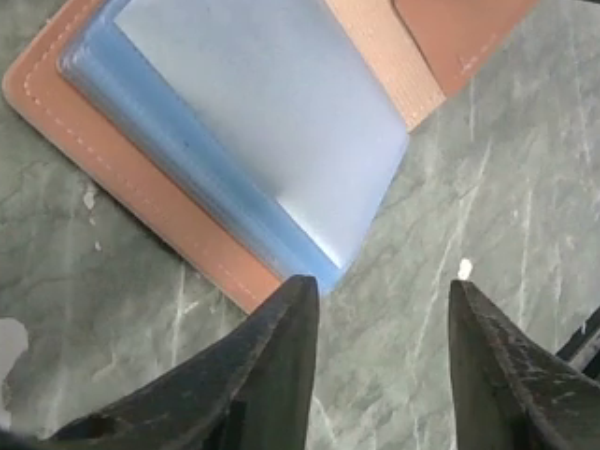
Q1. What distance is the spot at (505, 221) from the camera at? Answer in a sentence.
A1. The distance between the lens and the spot at (505, 221) is 0.300 m.

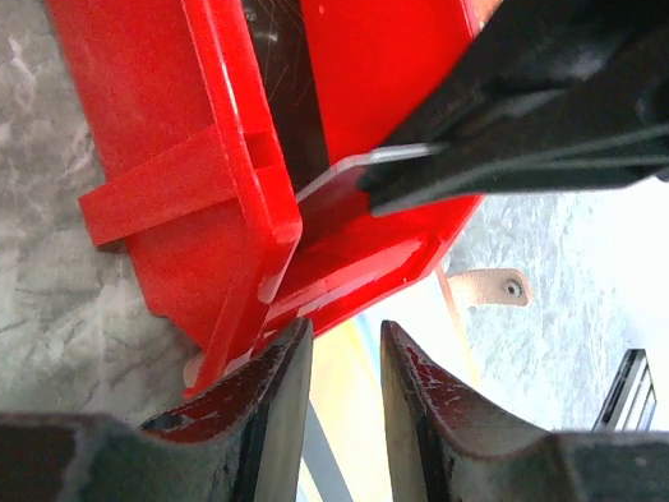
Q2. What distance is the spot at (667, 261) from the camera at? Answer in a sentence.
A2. The distance between the lens and the spot at (667, 261) is 0.566 m.

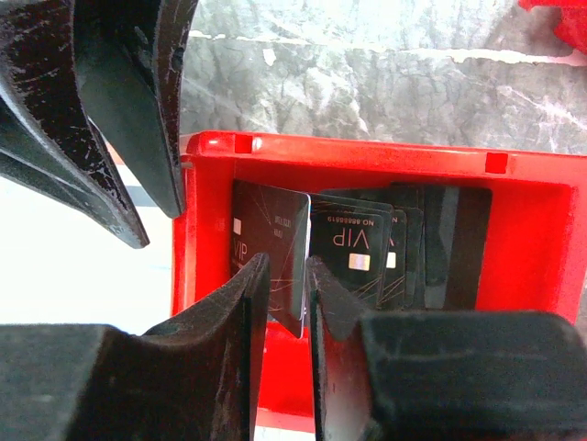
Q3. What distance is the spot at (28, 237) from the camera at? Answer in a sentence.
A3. The distance between the lens and the spot at (28, 237) is 0.250 m.

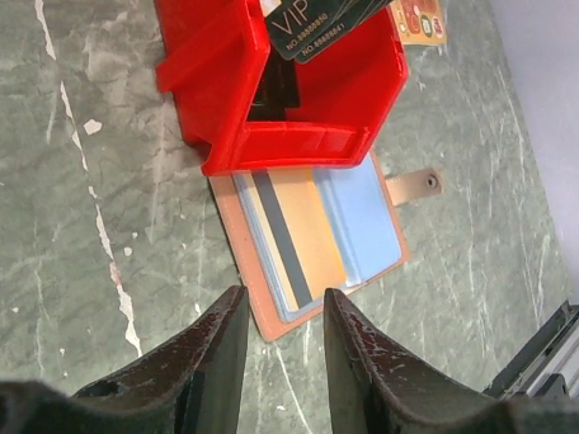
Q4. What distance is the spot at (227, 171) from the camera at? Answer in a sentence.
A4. The distance between the lens and the spot at (227, 171) is 0.252 m.

